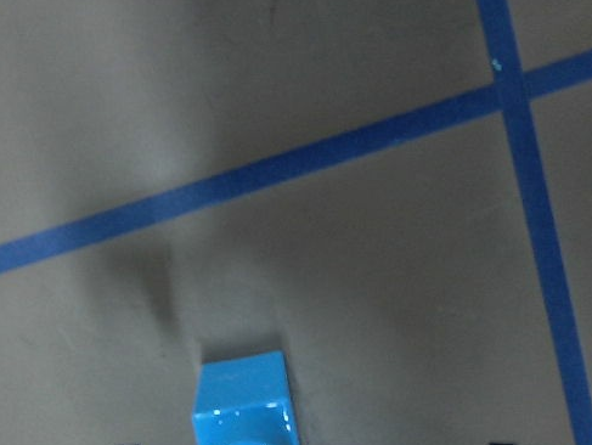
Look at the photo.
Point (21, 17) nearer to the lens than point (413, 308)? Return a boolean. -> True
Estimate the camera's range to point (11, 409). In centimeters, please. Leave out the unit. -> 20.2
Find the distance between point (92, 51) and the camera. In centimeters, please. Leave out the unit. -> 18.1
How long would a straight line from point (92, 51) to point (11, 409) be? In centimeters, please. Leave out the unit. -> 13.2
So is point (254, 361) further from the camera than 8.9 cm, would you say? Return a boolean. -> True
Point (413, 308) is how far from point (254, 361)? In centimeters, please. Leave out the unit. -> 6.1
